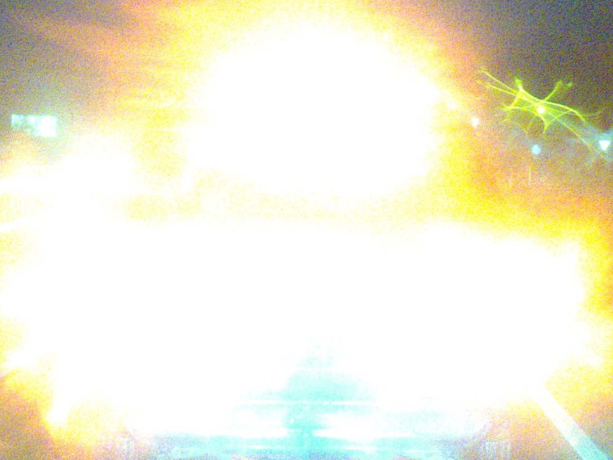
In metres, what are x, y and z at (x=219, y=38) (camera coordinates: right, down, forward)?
(-0.33, -0.71, 7.25)

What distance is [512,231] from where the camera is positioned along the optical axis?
7242mm

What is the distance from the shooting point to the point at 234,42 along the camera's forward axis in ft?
23.6

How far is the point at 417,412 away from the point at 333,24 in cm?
147

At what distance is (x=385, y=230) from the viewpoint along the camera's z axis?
721cm

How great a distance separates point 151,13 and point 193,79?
0.29 meters

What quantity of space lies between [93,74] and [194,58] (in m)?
0.44

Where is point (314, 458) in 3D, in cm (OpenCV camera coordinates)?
(3, 84, 720)

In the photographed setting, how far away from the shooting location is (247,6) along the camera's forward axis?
716 cm

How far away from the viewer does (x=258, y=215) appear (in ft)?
23.7

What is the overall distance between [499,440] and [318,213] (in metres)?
1.09

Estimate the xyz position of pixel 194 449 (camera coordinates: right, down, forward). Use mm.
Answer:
(-415, 812, 7232)

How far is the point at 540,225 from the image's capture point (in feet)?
23.9

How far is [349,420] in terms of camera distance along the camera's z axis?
7.16 meters

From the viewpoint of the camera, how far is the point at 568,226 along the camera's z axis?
7352 mm

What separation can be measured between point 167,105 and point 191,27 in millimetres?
383

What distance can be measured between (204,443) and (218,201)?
92 centimetres

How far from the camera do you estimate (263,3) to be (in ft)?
23.7
